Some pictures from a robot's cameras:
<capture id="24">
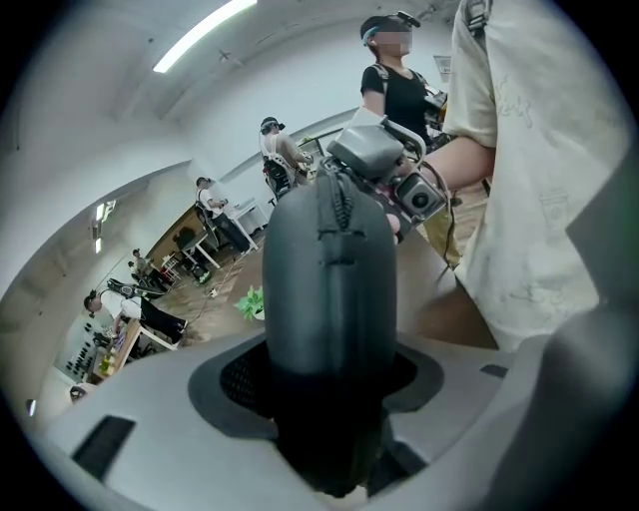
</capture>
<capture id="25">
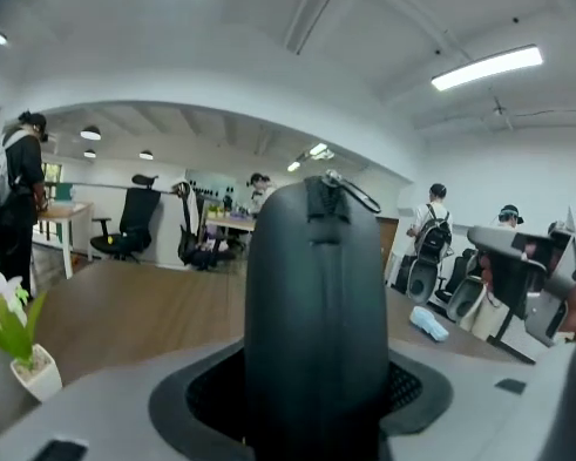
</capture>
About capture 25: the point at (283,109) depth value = 2.15 metres
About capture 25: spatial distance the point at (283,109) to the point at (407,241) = 3.14 metres
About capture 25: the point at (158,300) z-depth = 0.34 metres
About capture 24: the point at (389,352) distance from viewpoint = 0.07 metres
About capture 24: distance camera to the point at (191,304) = 2.34 metres
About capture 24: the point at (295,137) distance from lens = 2.26 metres
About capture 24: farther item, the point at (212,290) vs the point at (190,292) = the point at (190,292)
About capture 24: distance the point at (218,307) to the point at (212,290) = 0.56 metres
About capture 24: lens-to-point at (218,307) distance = 1.92 metres
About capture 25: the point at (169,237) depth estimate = 1.97 metres
